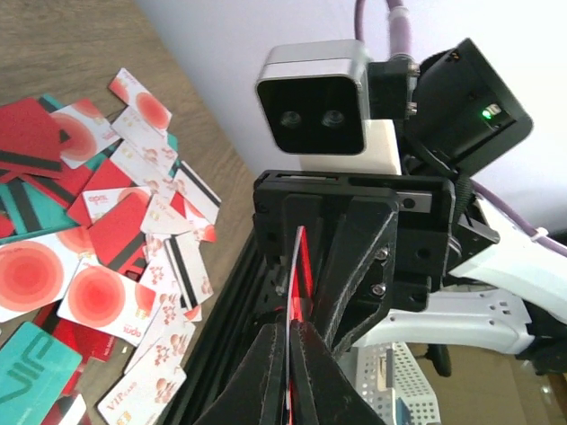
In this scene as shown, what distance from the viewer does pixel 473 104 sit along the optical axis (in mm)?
197

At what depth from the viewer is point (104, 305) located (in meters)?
0.317

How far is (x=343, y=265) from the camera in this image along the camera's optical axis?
0.136 m

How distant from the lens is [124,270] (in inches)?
13.65

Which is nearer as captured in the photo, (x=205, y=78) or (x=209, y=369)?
(x=209, y=369)

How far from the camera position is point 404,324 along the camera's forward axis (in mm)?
391

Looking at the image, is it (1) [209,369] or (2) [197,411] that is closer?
(2) [197,411]

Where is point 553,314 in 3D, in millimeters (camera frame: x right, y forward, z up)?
(266, 341, -100)

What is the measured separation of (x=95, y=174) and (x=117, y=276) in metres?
0.107

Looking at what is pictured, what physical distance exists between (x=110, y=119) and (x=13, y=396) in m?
0.290

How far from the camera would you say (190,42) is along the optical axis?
0.595m

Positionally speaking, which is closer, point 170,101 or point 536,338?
point 536,338

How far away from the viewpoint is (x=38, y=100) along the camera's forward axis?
339 mm

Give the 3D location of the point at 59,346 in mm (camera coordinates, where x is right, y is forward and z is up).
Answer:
(-178, 277, -106)

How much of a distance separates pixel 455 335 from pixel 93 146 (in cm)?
44.6

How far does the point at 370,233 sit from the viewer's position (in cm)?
14.1

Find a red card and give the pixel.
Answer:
[297,266]

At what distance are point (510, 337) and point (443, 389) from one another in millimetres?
2560
